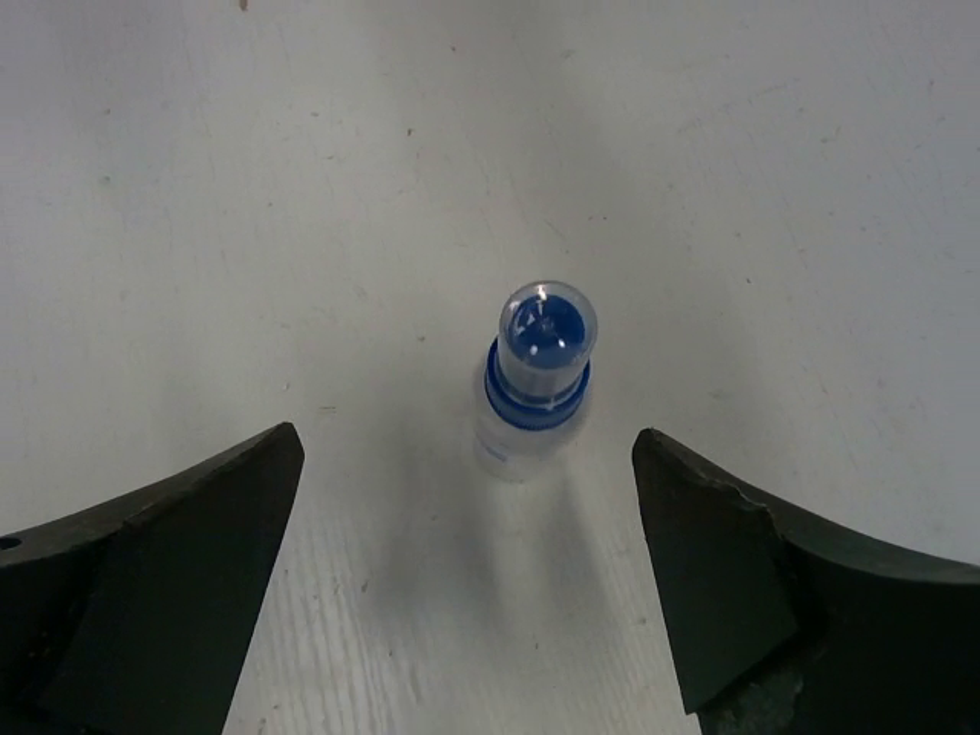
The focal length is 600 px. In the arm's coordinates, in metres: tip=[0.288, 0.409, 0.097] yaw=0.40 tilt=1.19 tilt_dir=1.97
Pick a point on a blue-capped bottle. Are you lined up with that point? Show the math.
Blue-capped bottle: pixel (532, 382)
Spot straight below the gripper: (470, 482)
Offset right in the image ≈ 0.013 m
Offset up in the image ≈ 0.003 m
Image right, in the arm's axes = (cos(yaw), sin(yaw)) = (cos(0.40), sin(0.40)) = (0.921, 0.389)
Image up, in the arm's axes = (-sin(yaw), cos(yaw)) = (-0.389, 0.921)
Move = offset right * image right + offset up * image up = 0.013 * (0.921, 0.389) + 0.003 * (-0.389, 0.921) = (0.011, 0.008) m
Goal = tip + move = (0.288, 0.409) + (0.011, 0.008) = (0.299, 0.417) m
Distance to move = sqrt(0.011^2 + 0.008^2) = 0.014 m
Lined up (within 0.02 m)? 0.014 < 0.02, so yes
